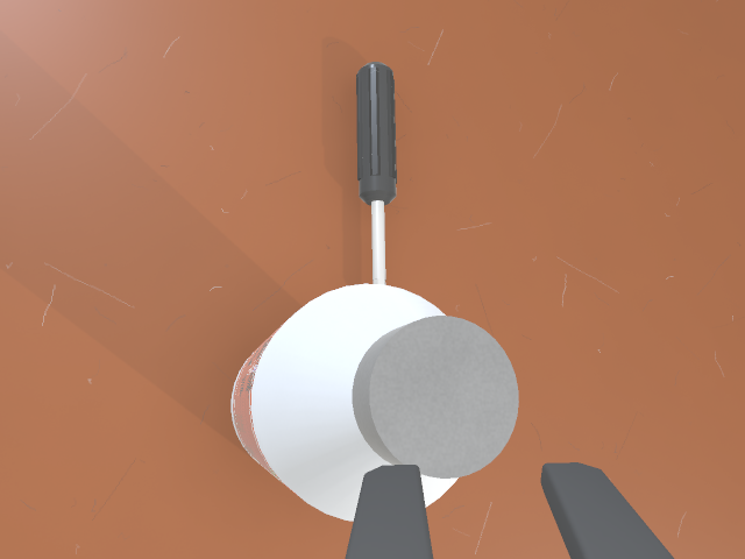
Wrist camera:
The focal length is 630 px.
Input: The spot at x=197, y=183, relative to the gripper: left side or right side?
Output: left
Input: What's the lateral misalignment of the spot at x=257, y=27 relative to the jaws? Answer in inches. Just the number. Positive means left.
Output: +2.4
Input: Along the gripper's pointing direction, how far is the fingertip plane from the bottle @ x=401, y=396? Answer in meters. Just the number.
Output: 0.034
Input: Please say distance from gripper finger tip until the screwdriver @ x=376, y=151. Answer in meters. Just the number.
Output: 0.218
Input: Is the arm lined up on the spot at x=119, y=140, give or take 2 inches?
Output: Nope.
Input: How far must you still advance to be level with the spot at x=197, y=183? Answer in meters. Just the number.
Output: 0.209
